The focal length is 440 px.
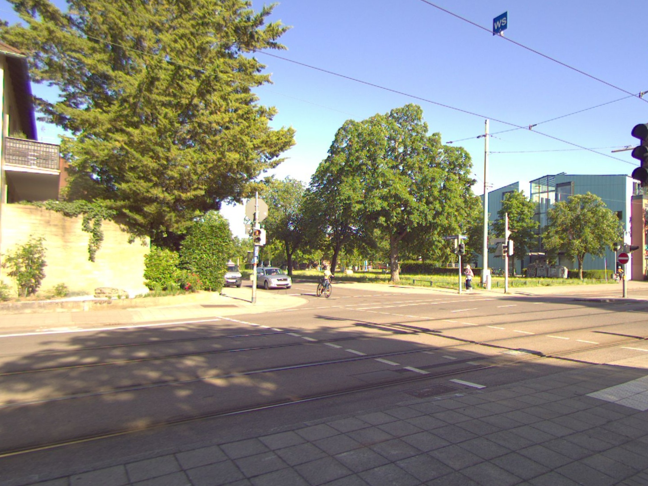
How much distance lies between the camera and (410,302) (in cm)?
1717

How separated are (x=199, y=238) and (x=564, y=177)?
5992 centimetres

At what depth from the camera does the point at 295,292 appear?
2432cm

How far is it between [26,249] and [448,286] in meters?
21.8

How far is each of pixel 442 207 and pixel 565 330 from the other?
2003 centimetres

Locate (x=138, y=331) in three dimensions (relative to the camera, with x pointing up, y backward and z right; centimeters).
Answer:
(-172, -910, -371)

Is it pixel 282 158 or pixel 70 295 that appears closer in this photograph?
pixel 70 295

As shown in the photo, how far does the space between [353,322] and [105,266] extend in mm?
10664

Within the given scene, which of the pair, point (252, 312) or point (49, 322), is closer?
point (49, 322)

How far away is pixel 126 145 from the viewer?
46.5ft

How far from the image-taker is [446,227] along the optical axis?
3152cm

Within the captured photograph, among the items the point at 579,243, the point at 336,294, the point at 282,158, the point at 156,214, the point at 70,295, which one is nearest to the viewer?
the point at 70,295

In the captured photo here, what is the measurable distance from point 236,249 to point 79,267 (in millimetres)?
54895

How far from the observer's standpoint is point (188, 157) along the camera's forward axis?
1509 cm

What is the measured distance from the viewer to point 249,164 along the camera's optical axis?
54.6 ft

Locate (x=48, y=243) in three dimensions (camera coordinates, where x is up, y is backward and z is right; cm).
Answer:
(-3, -1581, -941)

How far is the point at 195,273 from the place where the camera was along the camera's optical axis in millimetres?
17631

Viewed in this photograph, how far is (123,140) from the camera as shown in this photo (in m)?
15.3

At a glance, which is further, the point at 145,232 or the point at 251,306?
the point at 145,232

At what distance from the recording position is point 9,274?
15.1 metres

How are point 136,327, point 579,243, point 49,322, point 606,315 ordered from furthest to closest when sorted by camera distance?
point 579,243 → point 606,315 → point 49,322 → point 136,327

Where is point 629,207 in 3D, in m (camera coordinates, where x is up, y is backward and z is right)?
(4.57, -55.02, 40.10)

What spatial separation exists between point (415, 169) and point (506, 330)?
2430 centimetres
